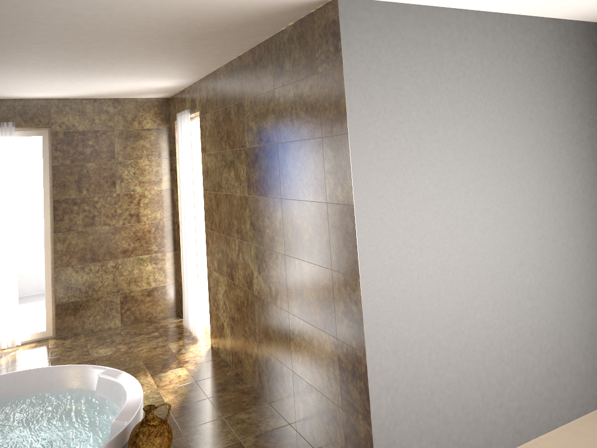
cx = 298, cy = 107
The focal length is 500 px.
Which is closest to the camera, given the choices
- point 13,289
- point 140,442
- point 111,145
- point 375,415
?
point 375,415

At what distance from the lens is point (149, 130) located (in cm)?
584

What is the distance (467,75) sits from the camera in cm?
297

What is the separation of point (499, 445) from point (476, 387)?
0.36 m

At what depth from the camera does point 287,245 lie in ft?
10.5

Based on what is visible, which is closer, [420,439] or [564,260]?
[420,439]

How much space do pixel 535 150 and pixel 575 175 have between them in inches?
15.7

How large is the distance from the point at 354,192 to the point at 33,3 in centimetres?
180

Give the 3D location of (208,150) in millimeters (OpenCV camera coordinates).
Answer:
(-832, 395, 4656)

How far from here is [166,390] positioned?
382cm

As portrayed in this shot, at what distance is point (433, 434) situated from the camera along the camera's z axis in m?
2.56

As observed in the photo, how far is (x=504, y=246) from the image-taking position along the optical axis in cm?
294

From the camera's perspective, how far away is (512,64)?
3160mm

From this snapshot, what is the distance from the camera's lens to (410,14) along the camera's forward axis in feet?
9.28

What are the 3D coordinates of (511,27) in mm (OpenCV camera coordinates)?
(1353, -514, 3200)

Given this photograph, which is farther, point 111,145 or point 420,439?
point 111,145

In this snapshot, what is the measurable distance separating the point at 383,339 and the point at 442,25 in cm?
173

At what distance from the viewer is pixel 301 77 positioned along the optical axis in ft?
9.82

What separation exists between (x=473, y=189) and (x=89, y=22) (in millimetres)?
2346

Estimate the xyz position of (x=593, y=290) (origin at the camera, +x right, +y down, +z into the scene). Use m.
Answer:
(1.91, 1.18, 3.26)

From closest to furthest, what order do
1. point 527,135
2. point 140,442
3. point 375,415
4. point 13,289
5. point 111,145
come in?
point 375,415
point 140,442
point 527,135
point 13,289
point 111,145

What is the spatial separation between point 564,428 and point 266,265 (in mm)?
2022
